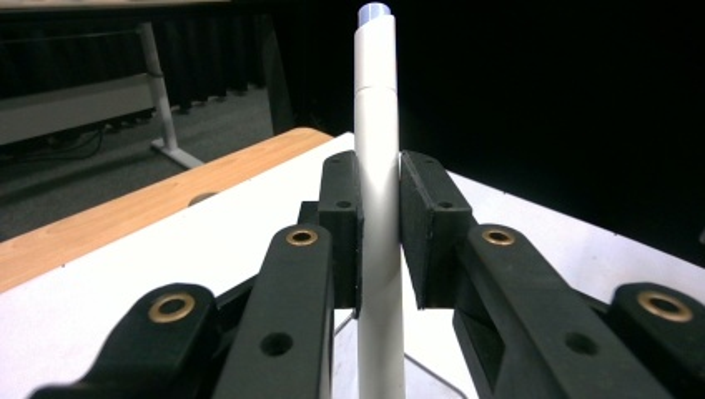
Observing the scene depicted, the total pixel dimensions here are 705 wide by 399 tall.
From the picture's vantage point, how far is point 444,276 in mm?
80

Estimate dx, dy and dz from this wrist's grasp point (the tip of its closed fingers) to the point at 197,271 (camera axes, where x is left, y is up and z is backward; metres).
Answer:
(0.147, -0.061, -0.205)

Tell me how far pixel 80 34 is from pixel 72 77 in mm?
202

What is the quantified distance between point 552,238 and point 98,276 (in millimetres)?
442

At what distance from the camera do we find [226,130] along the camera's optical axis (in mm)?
2049

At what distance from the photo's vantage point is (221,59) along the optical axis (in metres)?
2.349

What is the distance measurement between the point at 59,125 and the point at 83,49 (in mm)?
500

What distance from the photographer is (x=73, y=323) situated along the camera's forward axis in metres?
0.267

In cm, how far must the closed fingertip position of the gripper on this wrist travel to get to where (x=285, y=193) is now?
32.6

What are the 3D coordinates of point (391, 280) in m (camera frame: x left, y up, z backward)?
(-0.010, -0.021, -0.097)

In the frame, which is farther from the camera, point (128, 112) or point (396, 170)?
point (128, 112)

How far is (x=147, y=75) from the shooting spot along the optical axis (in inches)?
62.63

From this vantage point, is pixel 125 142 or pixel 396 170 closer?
pixel 396 170

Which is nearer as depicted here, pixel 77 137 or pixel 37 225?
pixel 37 225

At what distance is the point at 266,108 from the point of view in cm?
235.5

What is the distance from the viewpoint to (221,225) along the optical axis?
37.0cm

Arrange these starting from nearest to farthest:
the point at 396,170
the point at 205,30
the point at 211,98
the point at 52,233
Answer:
the point at 396,170, the point at 52,233, the point at 205,30, the point at 211,98

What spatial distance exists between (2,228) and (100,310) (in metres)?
1.480

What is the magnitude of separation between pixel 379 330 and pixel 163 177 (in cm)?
176.5

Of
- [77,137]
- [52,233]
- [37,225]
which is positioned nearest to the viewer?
[52,233]

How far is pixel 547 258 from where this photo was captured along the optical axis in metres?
0.362

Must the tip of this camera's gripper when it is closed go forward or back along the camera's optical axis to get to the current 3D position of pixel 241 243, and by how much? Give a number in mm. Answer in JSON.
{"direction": "forward", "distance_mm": 239}

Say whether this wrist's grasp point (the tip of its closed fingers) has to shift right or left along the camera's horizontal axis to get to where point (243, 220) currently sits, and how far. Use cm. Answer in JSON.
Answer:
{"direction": "left", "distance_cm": 12.4}

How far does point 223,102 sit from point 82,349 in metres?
2.410

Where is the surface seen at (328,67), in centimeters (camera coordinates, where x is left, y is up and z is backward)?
(8.2, 44.5, -121.0)

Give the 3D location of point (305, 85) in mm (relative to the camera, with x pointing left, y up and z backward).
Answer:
(177, 426, -1345)

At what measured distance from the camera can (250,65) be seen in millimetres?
2546
